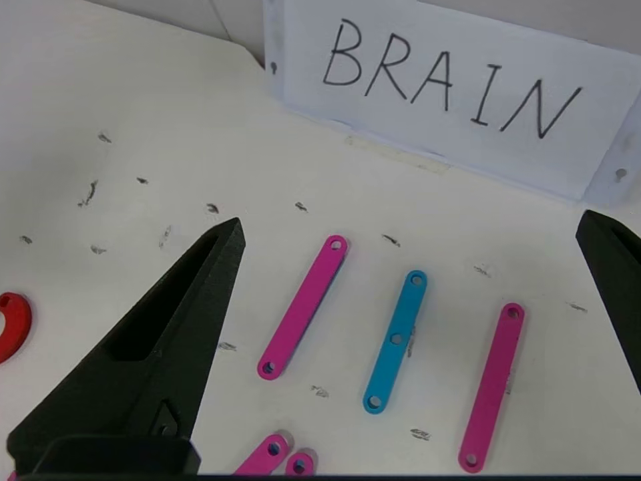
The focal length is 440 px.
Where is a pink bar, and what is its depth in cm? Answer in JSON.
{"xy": [289, 333], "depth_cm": 34.7}
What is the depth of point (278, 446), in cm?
32.3
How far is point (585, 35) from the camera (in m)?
0.301
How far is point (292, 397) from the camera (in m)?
0.339
